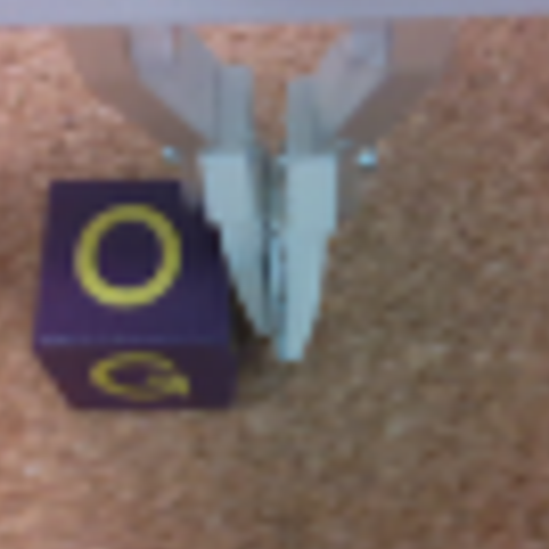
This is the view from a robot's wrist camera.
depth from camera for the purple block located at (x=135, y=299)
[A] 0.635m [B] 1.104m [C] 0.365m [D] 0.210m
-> D
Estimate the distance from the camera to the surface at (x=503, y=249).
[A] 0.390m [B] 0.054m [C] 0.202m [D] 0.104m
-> C
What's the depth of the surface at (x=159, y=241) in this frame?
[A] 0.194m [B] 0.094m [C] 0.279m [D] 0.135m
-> A
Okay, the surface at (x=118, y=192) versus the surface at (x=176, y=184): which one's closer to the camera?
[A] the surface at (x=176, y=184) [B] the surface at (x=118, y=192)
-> B
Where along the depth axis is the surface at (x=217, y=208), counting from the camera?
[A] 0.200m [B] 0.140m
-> A
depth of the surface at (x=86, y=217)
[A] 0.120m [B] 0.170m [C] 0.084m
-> B
